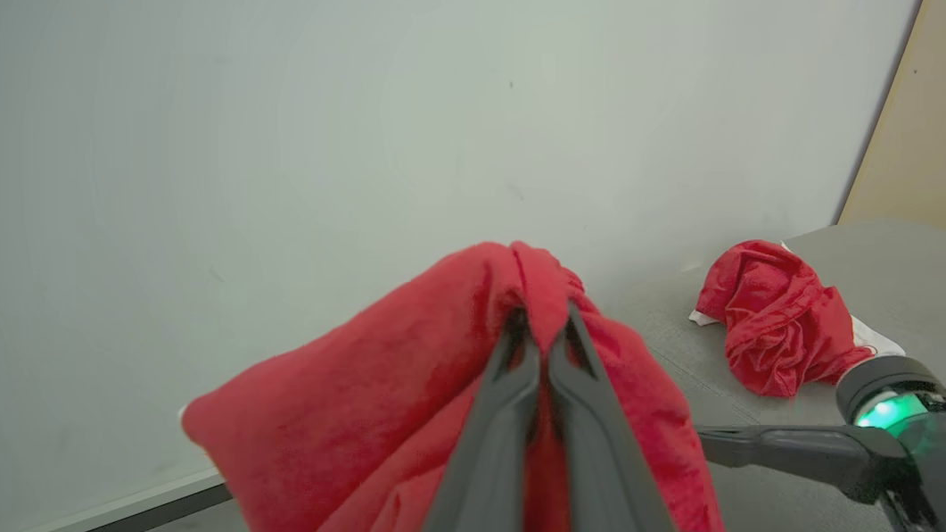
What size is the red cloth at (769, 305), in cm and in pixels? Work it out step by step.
Real size ≈ 16.2 cm
Edges: (735, 246), (813, 381)
Size in pixels = √((813 - 735)² + (381 - 246)²) = 156 px
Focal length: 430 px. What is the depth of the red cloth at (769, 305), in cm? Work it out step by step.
Distance = focal length · real size / size in pixels = 430 · 16.2 / 156 = 44.7 cm
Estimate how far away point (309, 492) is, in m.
0.10
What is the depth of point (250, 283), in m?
0.53
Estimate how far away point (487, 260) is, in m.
0.10
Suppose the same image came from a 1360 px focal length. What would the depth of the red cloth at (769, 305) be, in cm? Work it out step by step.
Distance = focal length · real size / size in pixels = 1360 · 16.2 / 156 = 141.2 cm
